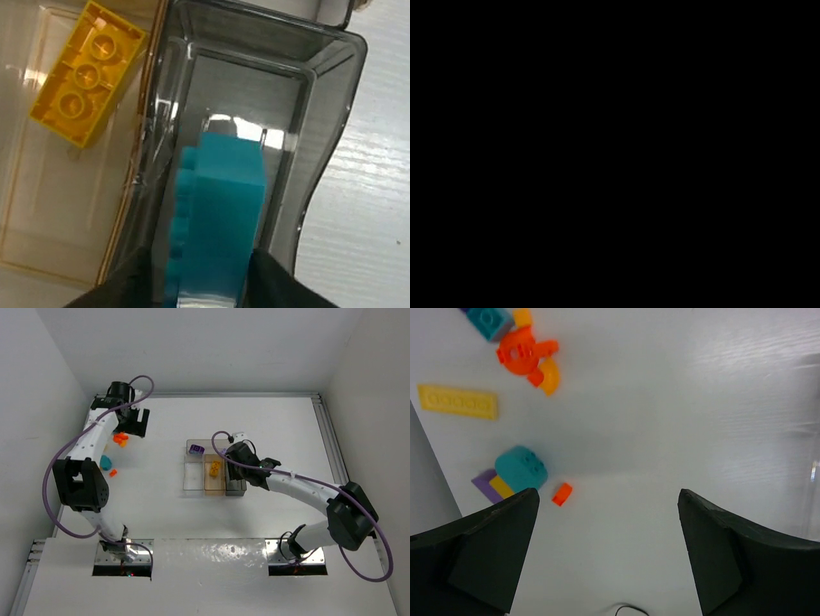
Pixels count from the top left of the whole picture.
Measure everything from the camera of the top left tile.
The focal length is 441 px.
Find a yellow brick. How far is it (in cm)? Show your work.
Pixel: (88, 72)
Edges: (59, 133), (121, 17)
Span in the image = sqrt((121 - 59)^2 + (133 - 17)^2) = 132 px
Real span: about 6.4 cm
Depth = focal length * real span / span in the image = 441 * 6.4 / 132 = 21.4 cm
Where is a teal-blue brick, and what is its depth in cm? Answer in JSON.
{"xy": [217, 231], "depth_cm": 13.3}
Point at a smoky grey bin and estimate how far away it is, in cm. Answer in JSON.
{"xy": [311, 63], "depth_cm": 22.0}
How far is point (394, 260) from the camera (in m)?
0.244
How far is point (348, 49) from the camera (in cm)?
17.5
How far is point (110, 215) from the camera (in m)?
0.242
